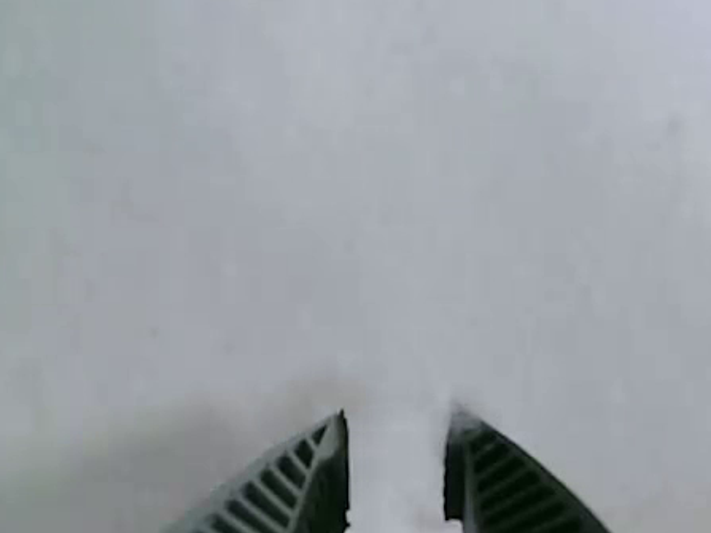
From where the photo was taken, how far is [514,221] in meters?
0.140

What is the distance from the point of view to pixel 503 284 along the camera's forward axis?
141 millimetres

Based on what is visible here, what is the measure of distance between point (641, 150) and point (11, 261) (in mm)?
123

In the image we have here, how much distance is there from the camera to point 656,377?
143mm

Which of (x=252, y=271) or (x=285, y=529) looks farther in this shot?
(x=252, y=271)

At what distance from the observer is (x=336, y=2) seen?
13.8 centimetres

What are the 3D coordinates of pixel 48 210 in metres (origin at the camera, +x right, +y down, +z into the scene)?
(-0.059, -0.011, 0.142)

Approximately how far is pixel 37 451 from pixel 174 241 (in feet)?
0.164

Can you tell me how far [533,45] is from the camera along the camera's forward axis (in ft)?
0.451

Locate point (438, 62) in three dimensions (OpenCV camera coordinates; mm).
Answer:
(16, -38, 138)

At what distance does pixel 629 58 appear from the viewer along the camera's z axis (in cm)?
13.7

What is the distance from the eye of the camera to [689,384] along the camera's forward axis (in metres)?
0.141

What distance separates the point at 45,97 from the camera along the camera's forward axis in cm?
14.0

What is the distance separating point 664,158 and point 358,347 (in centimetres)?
6.9

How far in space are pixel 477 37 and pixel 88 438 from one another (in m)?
0.109

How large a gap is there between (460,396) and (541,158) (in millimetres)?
49

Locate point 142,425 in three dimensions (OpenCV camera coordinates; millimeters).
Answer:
(-42, 32, 144)

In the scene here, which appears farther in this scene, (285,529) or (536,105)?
(536,105)

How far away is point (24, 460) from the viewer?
14.4cm
